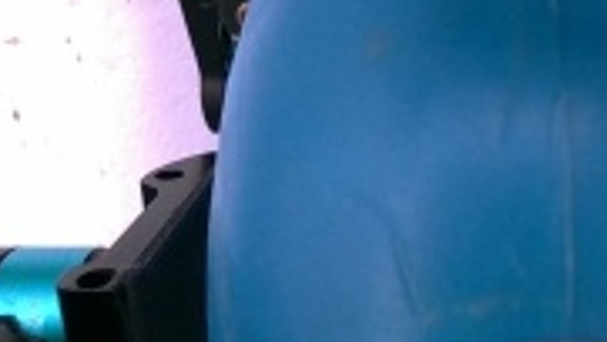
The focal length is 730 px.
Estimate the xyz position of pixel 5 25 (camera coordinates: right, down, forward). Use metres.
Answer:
(-0.120, -0.059, 0.319)

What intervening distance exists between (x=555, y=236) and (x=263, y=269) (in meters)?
0.03

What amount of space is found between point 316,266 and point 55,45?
28.2 cm

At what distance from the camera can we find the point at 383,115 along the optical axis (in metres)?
0.06

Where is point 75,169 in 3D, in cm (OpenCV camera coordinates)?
(-9.7, 0.0, 33.4)

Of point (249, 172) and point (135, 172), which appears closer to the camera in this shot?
point (249, 172)

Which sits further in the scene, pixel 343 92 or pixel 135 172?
pixel 135 172

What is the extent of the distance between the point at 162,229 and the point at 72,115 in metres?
0.25

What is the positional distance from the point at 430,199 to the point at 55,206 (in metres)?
0.30

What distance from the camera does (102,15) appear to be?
1.027 ft

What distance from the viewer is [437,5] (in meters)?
0.06

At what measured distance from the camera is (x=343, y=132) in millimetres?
63

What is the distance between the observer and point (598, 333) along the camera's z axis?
0.06 meters

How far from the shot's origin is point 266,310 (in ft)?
0.22

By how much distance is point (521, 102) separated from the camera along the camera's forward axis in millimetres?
59

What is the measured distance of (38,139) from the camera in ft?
1.09

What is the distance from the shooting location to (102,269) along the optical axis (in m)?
0.09

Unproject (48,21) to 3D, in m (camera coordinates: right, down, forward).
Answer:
(-0.102, -0.061, 0.317)
